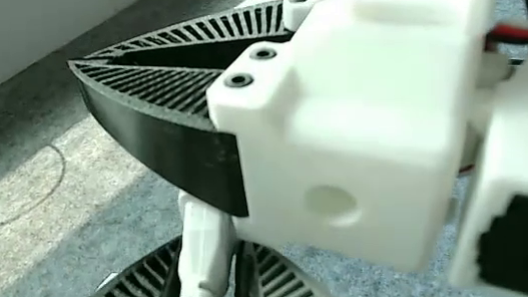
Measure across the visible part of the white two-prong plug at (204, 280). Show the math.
Actual size ≈ 1.2 cm
Edge pixels: (180, 280), (227, 281)
Size in pixels = √((227 − 180)² + (281 − 280)²) = 47 px
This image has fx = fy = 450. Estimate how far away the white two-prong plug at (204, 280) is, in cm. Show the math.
Distance = focal length × actual size / size in pixels = 450 × 1.2 / 47 = 11.5 cm
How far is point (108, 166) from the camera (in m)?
0.487
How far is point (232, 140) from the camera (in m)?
0.097
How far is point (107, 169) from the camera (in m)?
0.482
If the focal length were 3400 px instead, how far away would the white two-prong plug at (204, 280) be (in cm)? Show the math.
Distance = focal length × actual size / size in pixels = 3400 × 1.2 / 47 = 86.8 cm
